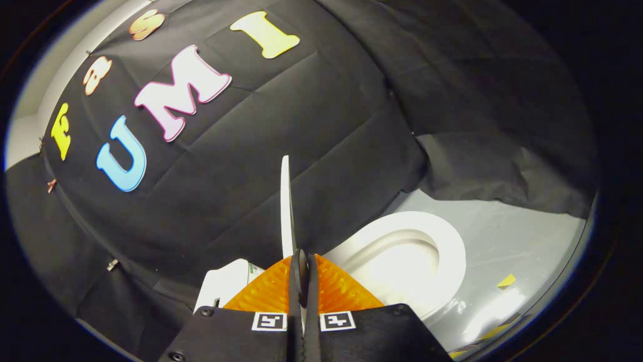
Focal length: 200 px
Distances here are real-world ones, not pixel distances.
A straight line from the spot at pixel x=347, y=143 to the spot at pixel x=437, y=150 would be 498 mm long.
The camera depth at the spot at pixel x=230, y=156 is 657 mm.
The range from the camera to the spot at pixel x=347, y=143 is 752 mm.
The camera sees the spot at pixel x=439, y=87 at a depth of 622 mm.
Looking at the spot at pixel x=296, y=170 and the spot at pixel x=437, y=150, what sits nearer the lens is the spot at pixel x=296, y=170.
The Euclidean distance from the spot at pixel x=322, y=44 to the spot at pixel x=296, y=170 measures 570 mm.
